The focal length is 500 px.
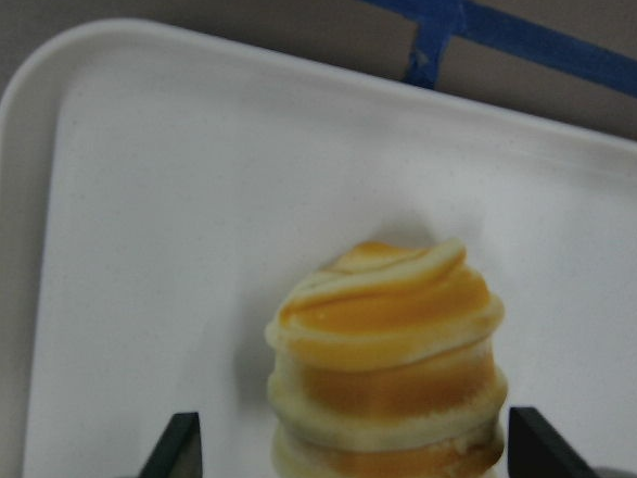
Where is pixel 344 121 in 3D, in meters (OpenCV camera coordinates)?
(0.007, -0.033, 0.143)

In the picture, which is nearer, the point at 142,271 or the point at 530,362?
the point at 142,271

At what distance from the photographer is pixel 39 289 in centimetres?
14.5

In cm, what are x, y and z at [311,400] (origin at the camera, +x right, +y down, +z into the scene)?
(-0.2, 4.0, 12.7)

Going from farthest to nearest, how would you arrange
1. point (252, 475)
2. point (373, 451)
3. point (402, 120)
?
point (252, 475) > point (402, 120) > point (373, 451)

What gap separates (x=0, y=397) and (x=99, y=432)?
0.101 feet

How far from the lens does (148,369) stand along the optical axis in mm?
156

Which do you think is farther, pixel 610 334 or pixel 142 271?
pixel 610 334

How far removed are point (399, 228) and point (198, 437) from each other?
0.084 metres

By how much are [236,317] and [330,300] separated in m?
0.041

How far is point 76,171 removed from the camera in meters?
0.138

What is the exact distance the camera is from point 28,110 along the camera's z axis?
0.421ft

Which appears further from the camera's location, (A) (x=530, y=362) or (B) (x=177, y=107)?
(A) (x=530, y=362)

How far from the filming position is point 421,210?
0.154 m

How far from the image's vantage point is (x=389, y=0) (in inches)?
5.46

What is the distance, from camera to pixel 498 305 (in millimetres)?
137

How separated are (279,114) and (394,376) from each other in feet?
0.250

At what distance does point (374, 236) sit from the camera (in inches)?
6.07

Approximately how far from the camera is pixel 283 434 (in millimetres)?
136

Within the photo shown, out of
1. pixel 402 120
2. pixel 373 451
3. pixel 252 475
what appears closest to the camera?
pixel 373 451

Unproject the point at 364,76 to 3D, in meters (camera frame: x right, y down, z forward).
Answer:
(0.012, -0.044, 0.136)

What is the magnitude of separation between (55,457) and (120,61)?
12.4 cm

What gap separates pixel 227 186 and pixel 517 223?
0.090 metres
